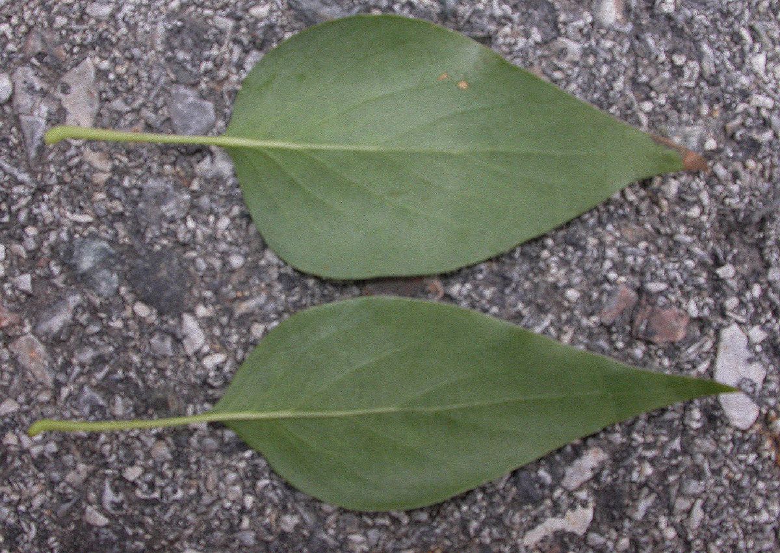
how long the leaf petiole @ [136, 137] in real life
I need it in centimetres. 2.9
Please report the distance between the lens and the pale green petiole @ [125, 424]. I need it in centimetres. 17.2
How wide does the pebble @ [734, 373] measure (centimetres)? 0.7
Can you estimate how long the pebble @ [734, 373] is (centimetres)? 1.5
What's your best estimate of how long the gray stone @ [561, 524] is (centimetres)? 1.1
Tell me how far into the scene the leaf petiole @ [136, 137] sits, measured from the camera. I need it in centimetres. 17.3
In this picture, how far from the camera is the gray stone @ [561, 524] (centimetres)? 17.4
